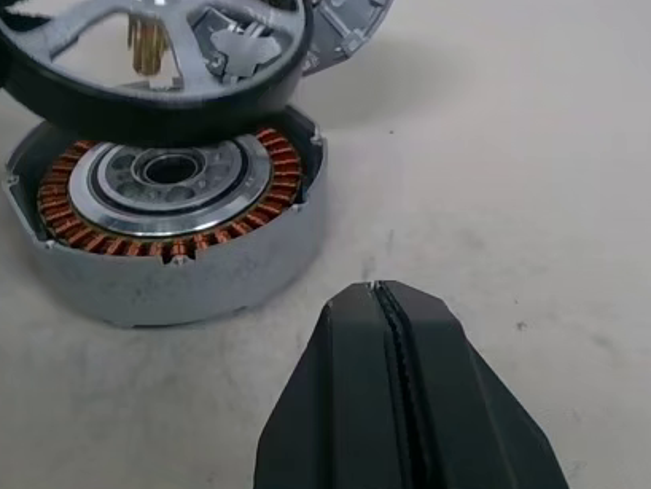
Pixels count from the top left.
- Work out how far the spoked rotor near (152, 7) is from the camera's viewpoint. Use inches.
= 5.5
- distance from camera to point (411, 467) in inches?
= 2.5
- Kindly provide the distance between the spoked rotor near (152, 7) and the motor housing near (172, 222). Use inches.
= 2.1
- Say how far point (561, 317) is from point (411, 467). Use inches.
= 4.6
